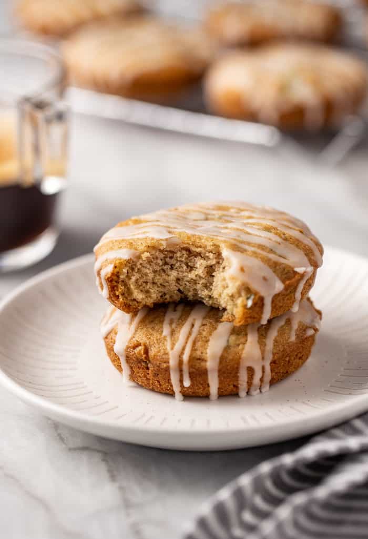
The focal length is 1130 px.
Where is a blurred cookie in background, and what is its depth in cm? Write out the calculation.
Position in the image: (137, 58)
Endpoints: (64, 58), (212, 56)
Size in pixels = √((212 − 64)² + (58 − 56)²) = 148 px
Actual size ≈ 8.2 cm
Depth = focal length × actual size ÷ size in pixels = 1130 × 8.2 ÷ 148 = 62.6 cm
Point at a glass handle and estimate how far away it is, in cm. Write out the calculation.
Position in the image: (42, 144)
Endpoints: (40, 100), (44, 193)
Size in pixels = √((44 − 40)² + (193 − 100)²) = 93 px
Actual size ≈ 3.8 cm
Depth = focal length × actual size ÷ size in pixels = 1130 × 3.8 ÷ 93 = 46.2 cm
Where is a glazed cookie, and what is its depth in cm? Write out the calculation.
Position in the image: (211, 260)
Endpoints: (96, 260), (321, 260)
Size in pixels = 321 − 96 = 225 px
Actual size ≈ 6.7 cm
Depth = focal length × actual size ÷ size in pixels = 1130 × 6.7 ÷ 225 = 33.6 cm
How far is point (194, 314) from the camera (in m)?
0.345
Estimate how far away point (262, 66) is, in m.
0.593
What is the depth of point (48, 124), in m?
0.454
